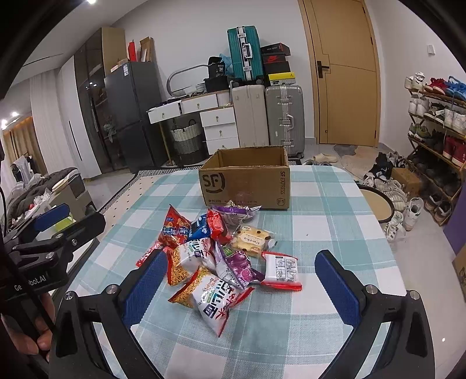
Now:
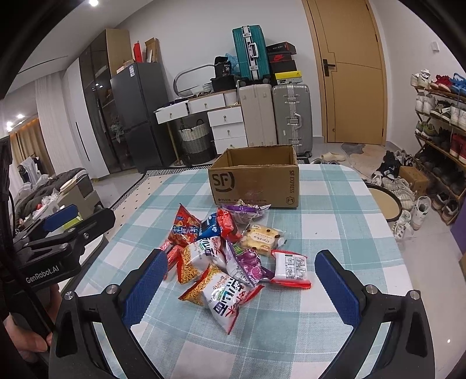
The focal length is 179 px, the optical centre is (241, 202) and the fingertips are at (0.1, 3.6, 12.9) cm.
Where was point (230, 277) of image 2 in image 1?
[220, 280]
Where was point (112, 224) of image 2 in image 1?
[101, 229]
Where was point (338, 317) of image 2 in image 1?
[331, 318]
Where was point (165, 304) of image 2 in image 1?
[155, 306]
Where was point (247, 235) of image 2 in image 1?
[237, 236]
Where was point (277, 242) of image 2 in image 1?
[268, 244]
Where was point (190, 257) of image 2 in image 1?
[179, 259]
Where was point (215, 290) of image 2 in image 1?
[204, 292]
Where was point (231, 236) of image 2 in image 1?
[220, 237]
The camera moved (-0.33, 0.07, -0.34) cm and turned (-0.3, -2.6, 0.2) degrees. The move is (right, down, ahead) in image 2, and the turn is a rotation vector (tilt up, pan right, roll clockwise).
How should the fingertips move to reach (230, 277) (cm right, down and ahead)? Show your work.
Same point in image 1: (220, 280)
Lens distortion: small
Corrected for the turn = (220, 280) rotated by (0.3, 2.6, -0.2) degrees = (229, 279)
Disparity in y = 279 - 277 = 2 px, too small to triangulate
Depth by eye ≈ 25.2 cm
Right of the camera ≈ -1.6 cm
Down from the camera ≈ 11.4 cm
From the fingertips = (right, down, depth) - fingertips = (-1.6, 11.4, 25.2) - (0.1, 3.6, 12.9) = (-1.7, 7.8, 12.3) cm
Would closing now pinch that exact spot? no
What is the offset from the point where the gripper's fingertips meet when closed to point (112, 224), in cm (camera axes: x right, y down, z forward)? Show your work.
Same point in image 1: (101, 229)
Lens distortion: too large to triangulate
Depth by eye ≈ 15.4 cm
Right of the camera ≈ -13.8 cm
Down from the camera ≈ 2.3 cm
From the fingertips = (right, down, depth) - fingertips = (-13.8, 2.3, 15.4) - (0.1, 3.6, 12.9) = (-13.9, -1.3, 2.5) cm
Would closing now pinch that exact spot? no
